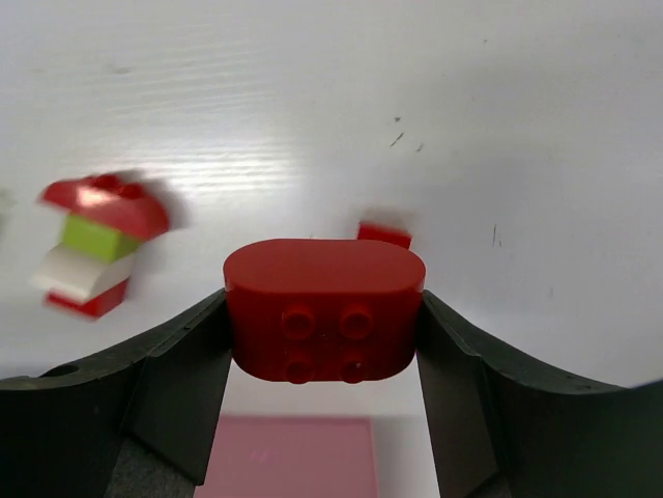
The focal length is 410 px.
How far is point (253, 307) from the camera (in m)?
0.122
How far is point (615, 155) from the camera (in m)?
0.243
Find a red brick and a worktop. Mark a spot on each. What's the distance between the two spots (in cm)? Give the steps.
Red brick: pixel (323, 306), depth ≈ 12.0 cm
Worktop: pixel (466, 104), depth ≈ 23.8 cm
Gap in the image plane ≈ 12.8 cm
Depth gap = 23.8 - 12.0 = 11.8 cm
Straight-line distance = sqrt(gap in the image plane^2 + depth gap^2) = sqrt(12.8^2 + 11.8^2) = 17.4 cm
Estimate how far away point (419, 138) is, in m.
0.243
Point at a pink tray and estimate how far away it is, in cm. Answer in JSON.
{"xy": [292, 457], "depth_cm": 25.1}
